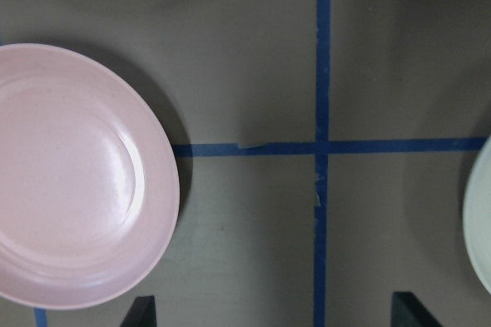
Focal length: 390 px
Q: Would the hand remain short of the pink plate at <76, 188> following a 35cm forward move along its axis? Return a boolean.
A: False
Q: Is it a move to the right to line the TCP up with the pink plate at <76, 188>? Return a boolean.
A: False
